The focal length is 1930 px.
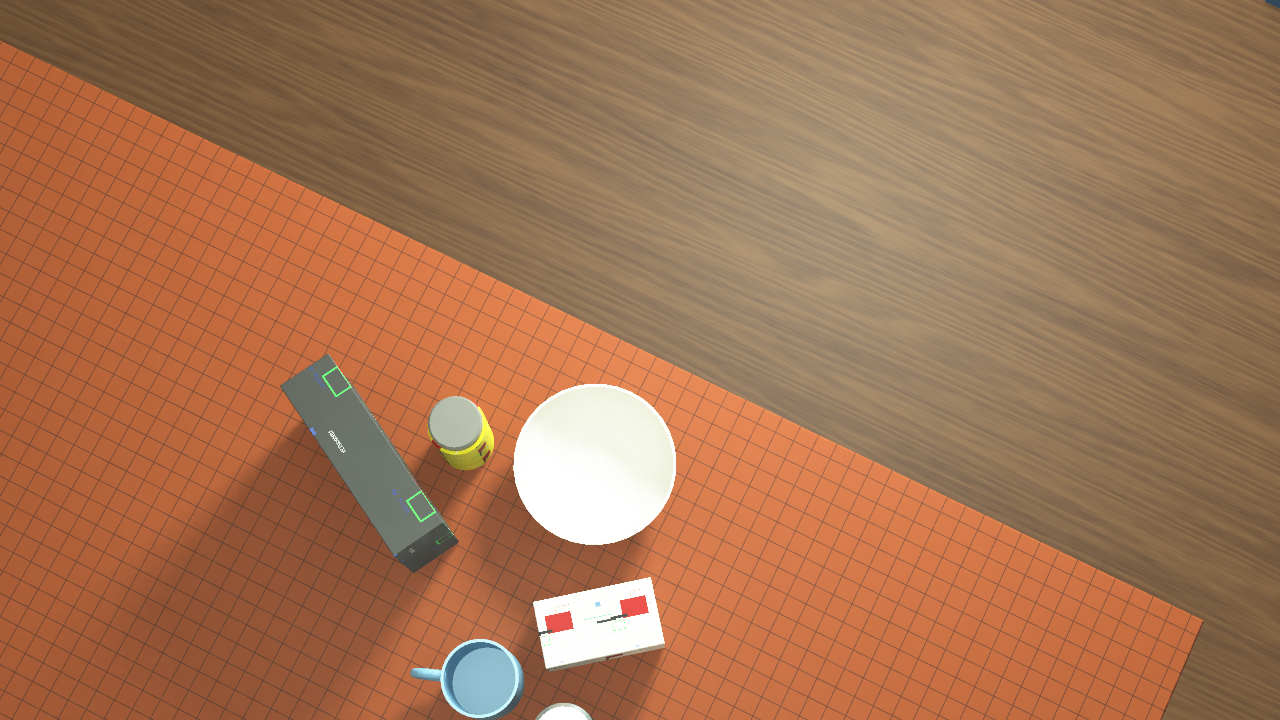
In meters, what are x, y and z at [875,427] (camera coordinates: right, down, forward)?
(0.350, 0.100, 2.877)

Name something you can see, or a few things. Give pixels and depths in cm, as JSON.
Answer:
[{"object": "bowl", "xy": [594, 464], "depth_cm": 210.8}, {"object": "jar", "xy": [460, 433], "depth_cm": 198.8}]

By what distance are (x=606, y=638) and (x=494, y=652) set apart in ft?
0.451

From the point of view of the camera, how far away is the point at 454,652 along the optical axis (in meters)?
1.977

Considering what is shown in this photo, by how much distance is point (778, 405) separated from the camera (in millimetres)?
2885

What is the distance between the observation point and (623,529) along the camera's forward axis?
2.067m

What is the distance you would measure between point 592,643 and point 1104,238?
4.236 ft

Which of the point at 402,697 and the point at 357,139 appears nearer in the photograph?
the point at 402,697

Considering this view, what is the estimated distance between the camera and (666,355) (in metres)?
2.903

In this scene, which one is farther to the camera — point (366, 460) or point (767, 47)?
point (767, 47)

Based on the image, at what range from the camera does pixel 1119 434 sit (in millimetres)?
2872

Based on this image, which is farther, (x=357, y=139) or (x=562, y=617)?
(x=357, y=139)

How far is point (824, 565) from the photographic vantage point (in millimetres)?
2087

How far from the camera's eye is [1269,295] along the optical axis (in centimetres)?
291.5

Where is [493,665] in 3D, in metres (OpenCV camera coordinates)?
(-0.156, 0.326, 2.063)

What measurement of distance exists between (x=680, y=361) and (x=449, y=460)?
889mm

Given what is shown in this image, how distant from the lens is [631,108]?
2985 mm

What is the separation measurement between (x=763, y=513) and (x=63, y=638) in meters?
0.765
